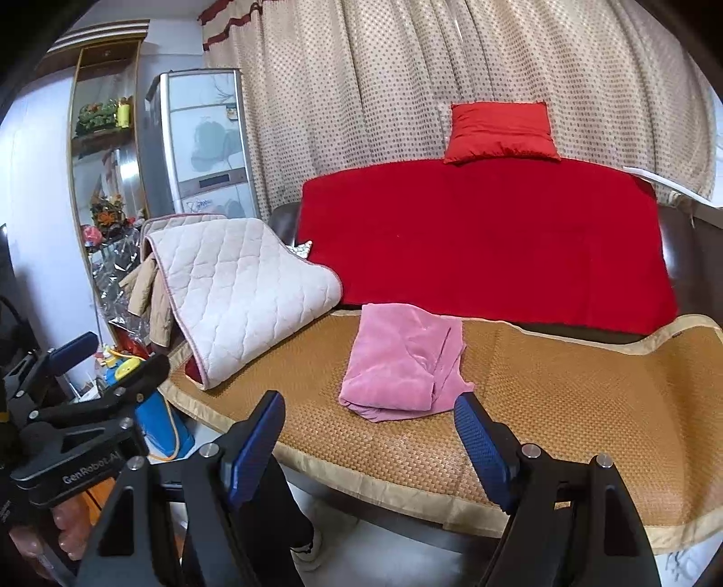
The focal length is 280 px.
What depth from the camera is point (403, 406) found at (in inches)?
17.86

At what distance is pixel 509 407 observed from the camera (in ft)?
1.377

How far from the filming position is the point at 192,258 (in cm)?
85.8

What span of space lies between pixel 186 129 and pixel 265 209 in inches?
30.06

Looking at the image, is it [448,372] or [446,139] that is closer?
[448,372]

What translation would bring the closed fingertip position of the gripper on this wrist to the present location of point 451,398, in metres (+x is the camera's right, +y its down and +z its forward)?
(0.144, 0.107, 0.324)

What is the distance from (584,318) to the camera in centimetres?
64.3

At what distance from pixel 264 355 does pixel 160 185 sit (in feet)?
4.153

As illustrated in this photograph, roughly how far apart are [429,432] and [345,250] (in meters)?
0.807

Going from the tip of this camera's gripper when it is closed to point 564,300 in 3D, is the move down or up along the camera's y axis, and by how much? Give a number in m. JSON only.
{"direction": "up", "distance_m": 0.084}

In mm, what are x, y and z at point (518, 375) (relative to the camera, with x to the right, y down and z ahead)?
(298, 117, 485)

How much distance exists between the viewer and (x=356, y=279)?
1012mm

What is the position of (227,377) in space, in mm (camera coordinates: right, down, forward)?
(-381, 167, 675)

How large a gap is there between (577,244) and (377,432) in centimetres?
79.9

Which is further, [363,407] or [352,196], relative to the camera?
[352,196]

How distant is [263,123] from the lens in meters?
1.321

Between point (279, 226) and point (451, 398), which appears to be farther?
point (279, 226)

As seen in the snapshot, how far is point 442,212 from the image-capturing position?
89.8cm

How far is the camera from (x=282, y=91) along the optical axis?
1170mm

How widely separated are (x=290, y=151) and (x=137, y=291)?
3.672ft

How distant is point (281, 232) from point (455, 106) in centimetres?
110.1

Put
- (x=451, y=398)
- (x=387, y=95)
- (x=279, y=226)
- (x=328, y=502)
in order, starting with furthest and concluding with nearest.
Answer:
(x=279, y=226), (x=387, y=95), (x=328, y=502), (x=451, y=398)

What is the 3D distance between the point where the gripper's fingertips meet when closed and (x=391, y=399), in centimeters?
35.1

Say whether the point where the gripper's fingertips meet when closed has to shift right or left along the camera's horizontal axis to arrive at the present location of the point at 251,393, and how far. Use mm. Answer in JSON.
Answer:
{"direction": "left", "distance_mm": 298}

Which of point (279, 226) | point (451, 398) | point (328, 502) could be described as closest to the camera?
point (451, 398)

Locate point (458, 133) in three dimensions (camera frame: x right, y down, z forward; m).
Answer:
(0.371, -0.750, 0.917)

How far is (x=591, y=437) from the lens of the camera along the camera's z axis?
0.325m
